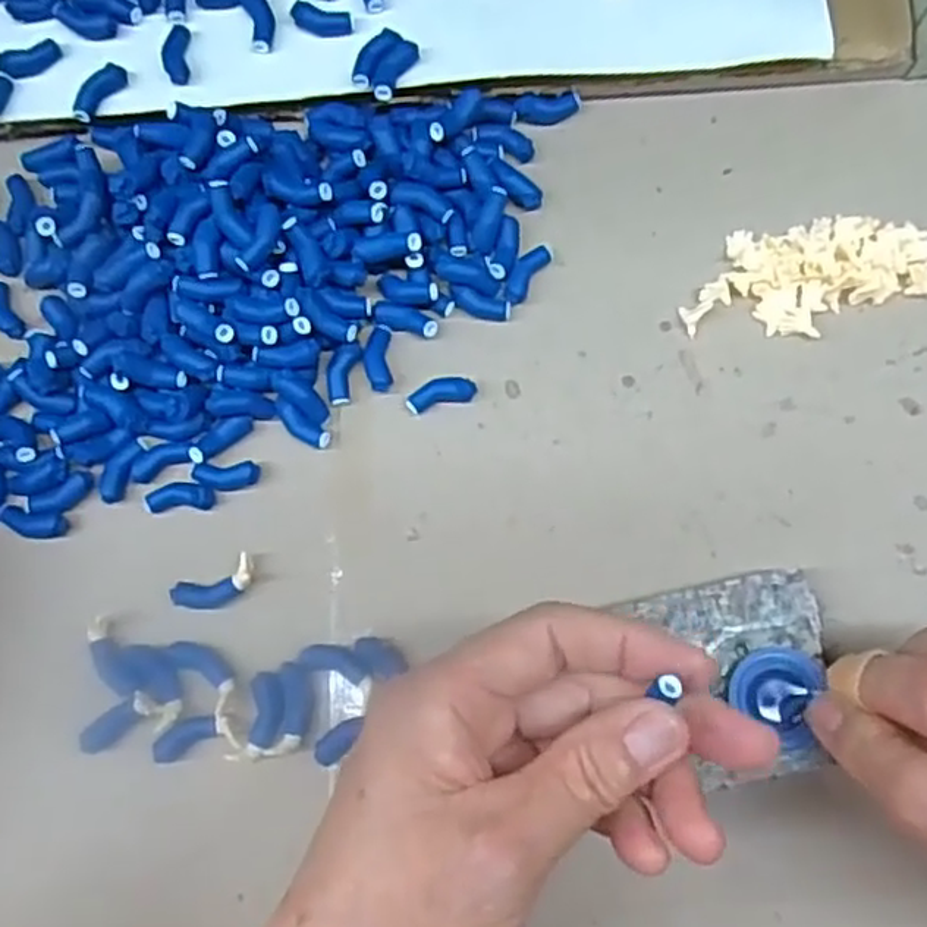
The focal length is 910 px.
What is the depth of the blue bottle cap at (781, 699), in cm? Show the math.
Opposite edges: (786, 647), (786, 751)
Real span: about 3.2 cm
Span in pixels = 751 - 647 = 104 px
Depth = focal length * real span / span in pixels = 910 * 3.2 / 104 = 28.0 cm
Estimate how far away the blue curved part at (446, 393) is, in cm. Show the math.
Opposite edges: (405, 403), (477, 386)
Real span: about 2.6 cm
Span in pixels = sqrt((477 - 405)^2 + (403 - 386)^2) = 74 px
Depth = focal length * real span / span in pixels = 910 * 2.6 / 74 = 32.0 cm
